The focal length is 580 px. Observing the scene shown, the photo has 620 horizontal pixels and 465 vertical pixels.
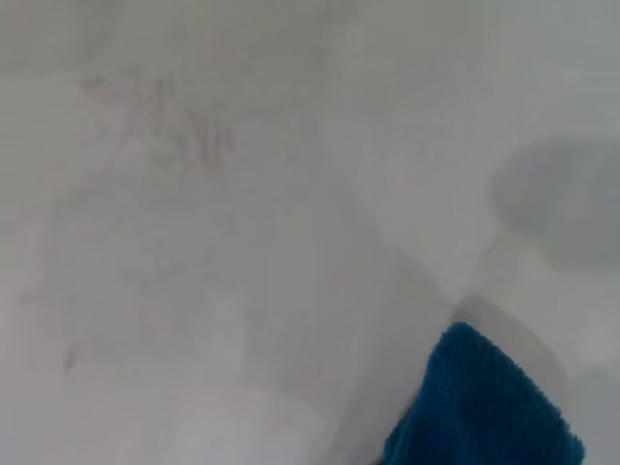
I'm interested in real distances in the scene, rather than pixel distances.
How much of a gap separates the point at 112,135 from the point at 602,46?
21.7 cm

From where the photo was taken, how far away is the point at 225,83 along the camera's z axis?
261 millimetres

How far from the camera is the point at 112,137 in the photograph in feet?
0.85

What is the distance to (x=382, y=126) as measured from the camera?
257 millimetres

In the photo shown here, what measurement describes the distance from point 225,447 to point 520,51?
8.37 inches

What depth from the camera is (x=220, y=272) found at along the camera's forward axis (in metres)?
0.26

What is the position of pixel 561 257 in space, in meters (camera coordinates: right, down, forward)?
(0.104, 0.010, 0.251)

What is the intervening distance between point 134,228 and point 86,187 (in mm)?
28

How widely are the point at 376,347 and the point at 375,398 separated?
2.1 centimetres

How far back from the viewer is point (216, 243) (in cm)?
25.5

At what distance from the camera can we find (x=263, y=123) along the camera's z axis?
25.8 centimetres

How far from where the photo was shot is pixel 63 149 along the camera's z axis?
259 millimetres

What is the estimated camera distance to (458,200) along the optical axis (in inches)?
9.98

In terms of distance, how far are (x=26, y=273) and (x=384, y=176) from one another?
161mm

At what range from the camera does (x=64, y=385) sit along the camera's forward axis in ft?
0.83

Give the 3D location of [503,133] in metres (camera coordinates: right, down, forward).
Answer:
(0.081, -0.044, 0.256)

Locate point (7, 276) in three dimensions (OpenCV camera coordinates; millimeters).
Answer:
(-135, 19, 259)

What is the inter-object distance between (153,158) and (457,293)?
0.474 feet
